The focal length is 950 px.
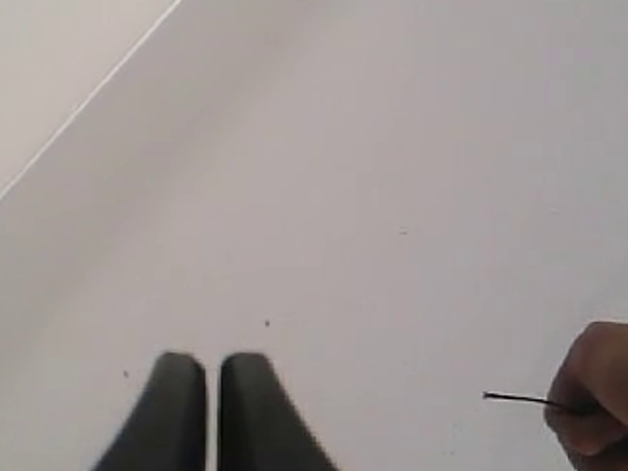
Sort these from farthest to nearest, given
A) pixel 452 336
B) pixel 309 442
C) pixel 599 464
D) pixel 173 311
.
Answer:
pixel 173 311
pixel 452 336
pixel 599 464
pixel 309 442

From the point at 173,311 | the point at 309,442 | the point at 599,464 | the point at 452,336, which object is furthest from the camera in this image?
the point at 173,311

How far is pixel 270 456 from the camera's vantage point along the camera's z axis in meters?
0.09

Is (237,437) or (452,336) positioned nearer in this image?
(237,437)

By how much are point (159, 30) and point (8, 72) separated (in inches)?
8.89

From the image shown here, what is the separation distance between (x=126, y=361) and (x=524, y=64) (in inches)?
21.15

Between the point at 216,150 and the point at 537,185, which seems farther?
the point at 216,150

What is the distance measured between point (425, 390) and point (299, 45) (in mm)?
464

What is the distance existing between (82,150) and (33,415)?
0.35 metres

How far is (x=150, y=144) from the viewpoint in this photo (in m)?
1.19

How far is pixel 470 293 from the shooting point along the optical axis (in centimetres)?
95.0

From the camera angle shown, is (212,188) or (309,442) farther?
(212,188)

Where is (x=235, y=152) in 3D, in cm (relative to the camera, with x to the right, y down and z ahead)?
(-9.3, -9.9, 113.2)

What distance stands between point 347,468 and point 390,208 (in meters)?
0.27

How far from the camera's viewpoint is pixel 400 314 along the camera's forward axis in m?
0.97

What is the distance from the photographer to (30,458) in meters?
1.04

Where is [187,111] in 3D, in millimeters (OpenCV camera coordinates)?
(-160, -156, 1188)

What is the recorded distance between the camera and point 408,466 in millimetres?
896

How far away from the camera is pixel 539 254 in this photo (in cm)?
94.2

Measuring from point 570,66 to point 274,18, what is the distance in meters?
0.38

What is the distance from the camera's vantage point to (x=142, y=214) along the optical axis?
3.741 ft

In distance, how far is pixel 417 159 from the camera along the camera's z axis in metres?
1.03

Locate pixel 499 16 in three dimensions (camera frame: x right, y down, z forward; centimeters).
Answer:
(20.5, -24.4, 107.2)
